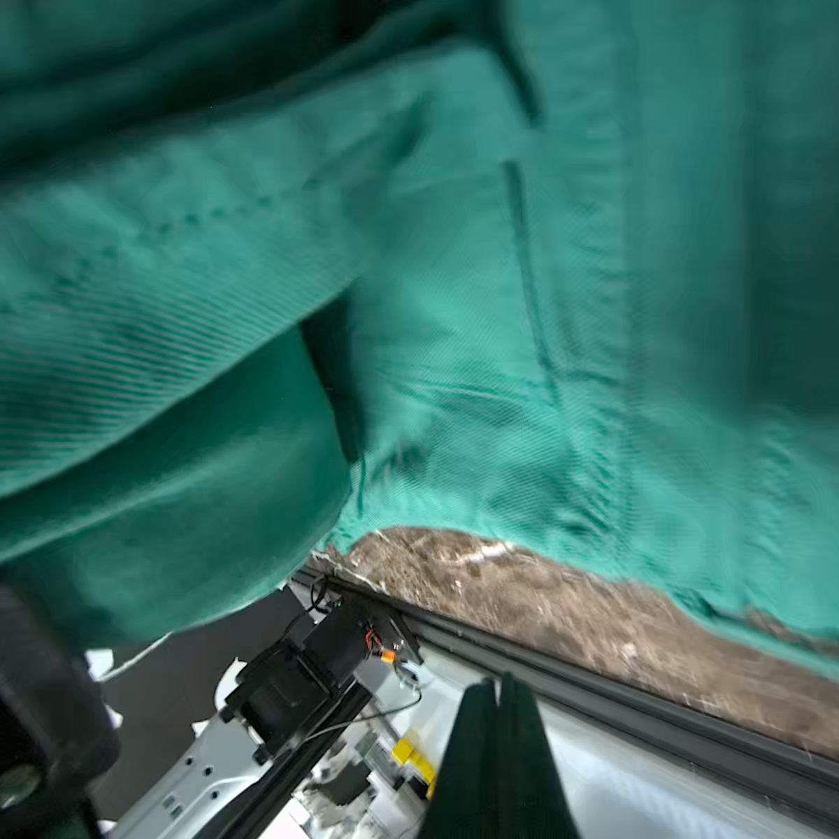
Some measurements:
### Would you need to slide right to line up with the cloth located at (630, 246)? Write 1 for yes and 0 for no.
1

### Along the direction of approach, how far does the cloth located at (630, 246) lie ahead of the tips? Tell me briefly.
40 mm from the fingertips.

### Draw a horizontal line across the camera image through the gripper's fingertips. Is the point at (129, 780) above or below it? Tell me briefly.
In the camera image, the point at (129, 780) is below the gripper's fingertips.

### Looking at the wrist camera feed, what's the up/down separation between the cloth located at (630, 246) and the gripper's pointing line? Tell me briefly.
76 mm up relative to the gripper axis.

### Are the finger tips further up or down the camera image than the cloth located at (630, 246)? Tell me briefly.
The finger tips are further down in the camera image.

